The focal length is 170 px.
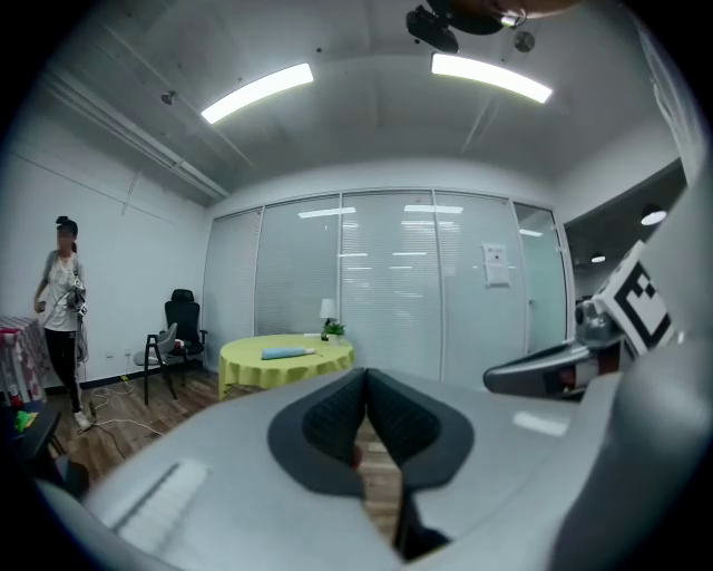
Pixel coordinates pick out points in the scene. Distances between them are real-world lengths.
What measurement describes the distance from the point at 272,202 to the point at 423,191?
6.475ft

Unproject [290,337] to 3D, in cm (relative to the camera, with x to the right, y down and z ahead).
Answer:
(-67.9, 51.8, 152.6)

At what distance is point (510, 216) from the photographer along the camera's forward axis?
5.422 ft

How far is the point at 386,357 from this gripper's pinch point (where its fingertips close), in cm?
172.5

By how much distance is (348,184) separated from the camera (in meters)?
1.92

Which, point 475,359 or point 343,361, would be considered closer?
point 343,361

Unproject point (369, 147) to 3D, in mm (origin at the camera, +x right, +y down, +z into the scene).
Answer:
(129, -1894, 1953)

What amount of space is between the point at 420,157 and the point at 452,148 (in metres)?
0.57

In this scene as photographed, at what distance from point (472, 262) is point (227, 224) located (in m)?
3.36

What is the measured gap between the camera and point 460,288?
1.65 meters

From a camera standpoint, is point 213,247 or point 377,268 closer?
point 377,268

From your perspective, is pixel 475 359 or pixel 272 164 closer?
pixel 475 359

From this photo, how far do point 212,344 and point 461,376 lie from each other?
329.9 cm

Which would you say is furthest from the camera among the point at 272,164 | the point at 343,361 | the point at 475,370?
the point at 272,164

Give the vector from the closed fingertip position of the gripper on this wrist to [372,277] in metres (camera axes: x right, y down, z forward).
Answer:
(0.126, -0.128, 1.654)

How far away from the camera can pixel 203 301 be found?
6.580 feet

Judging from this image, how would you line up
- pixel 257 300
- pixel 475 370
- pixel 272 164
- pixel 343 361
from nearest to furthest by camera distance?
1. pixel 343 361
2. pixel 475 370
3. pixel 257 300
4. pixel 272 164

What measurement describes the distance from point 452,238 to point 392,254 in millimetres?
723

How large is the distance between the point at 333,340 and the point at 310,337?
409 mm

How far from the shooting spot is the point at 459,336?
5.235 feet

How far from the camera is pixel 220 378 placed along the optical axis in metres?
0.83

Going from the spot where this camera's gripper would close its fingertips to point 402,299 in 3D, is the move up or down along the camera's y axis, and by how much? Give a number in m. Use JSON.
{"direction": "down", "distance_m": 0.105}

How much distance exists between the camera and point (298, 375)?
79.7cm

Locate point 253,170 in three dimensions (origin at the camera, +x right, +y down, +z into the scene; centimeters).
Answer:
(-173.5, -186.2, 215.5)

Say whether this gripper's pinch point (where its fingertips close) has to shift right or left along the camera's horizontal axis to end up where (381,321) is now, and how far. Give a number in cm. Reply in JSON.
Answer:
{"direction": "right", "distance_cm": 21.5}

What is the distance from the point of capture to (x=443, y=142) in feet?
6.07

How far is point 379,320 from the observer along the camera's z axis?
1.71m
